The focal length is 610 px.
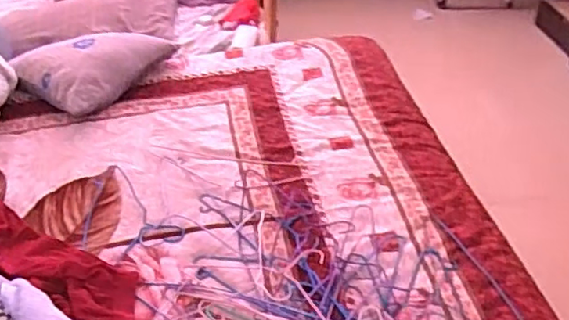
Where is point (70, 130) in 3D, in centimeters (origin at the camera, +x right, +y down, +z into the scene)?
(-59.5, -8.5, 165.1)

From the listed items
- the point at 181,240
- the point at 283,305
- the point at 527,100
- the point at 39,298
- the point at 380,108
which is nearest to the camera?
the point at 39,298

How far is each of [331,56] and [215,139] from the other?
51.4 centimetres

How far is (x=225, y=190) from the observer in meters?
1.483

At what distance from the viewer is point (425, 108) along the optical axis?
8.286ft

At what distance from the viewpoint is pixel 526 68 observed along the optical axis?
272.9 cm

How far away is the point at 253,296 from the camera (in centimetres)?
123.5

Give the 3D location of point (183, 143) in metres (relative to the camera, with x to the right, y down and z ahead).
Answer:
(-0.270, -0.044, 1.622)

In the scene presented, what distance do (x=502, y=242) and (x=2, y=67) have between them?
135.1cm

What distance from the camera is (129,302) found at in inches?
47.92

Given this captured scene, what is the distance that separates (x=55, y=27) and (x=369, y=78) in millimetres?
1058

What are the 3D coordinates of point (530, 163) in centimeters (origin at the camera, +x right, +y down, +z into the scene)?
(84.3, 1.6, 230.7)

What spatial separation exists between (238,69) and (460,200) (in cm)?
79.0

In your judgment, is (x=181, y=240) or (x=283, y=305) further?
(x=181, y=240)

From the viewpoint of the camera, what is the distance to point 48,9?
2099 mm

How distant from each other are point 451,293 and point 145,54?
1.114 meters

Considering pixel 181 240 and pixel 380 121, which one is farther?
pixel 380 121

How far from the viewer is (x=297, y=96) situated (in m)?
1.791

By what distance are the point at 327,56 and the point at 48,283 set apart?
1113 mm

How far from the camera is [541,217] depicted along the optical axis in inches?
86.11

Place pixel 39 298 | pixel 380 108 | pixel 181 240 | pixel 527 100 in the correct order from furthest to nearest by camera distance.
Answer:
pixel 527 100
pixel 380 108
pixel 181 240
pixel 39 298

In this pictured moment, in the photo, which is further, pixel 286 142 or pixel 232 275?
pixel 286 142

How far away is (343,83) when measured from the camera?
1.847 metres
